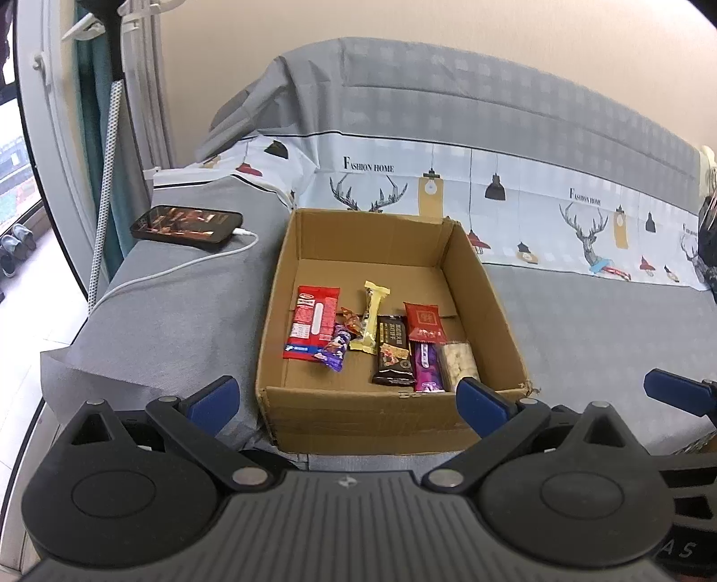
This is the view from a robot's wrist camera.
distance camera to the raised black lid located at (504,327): no raised black lid in this image
the purple bar located at (425,366) depth value: 0.429m
viewer distance to the yellow bar: 0.463m
